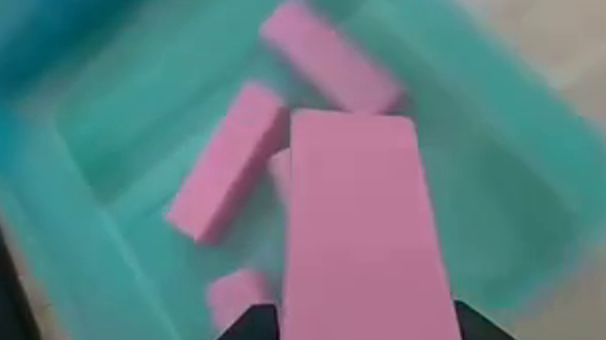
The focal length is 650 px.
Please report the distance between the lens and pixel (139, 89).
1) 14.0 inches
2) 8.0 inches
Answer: 1) 14.0 inches
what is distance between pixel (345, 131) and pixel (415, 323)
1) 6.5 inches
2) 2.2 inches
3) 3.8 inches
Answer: 2) 2.2 inches
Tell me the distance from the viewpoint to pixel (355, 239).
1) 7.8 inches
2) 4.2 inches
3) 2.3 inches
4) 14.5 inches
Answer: 2) 4.2 inches
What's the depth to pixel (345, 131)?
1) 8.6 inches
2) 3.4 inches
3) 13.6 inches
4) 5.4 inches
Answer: 4) 5.4 inches
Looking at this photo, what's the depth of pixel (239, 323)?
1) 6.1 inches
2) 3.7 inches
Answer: 2) 3.7 inches
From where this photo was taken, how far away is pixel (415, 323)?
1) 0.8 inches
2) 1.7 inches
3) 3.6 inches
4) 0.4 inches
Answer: 3) 3.6 inches
